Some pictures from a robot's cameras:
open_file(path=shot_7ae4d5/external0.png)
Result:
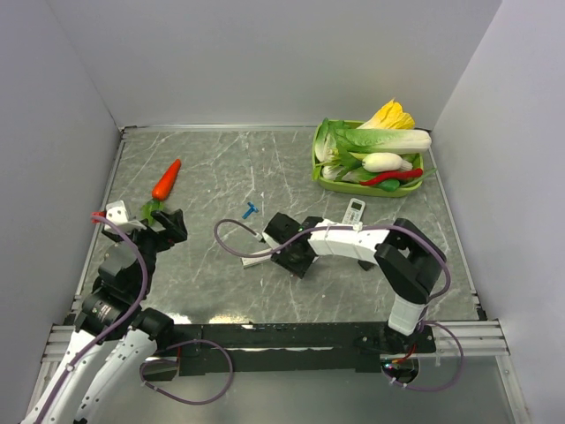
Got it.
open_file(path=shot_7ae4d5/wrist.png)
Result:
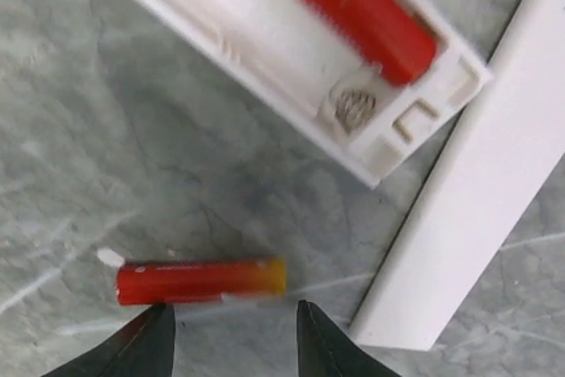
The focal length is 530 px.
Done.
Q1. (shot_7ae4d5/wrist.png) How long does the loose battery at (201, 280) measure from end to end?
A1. 44 mm

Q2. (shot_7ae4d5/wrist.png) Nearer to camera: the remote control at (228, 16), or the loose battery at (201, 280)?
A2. The remote control

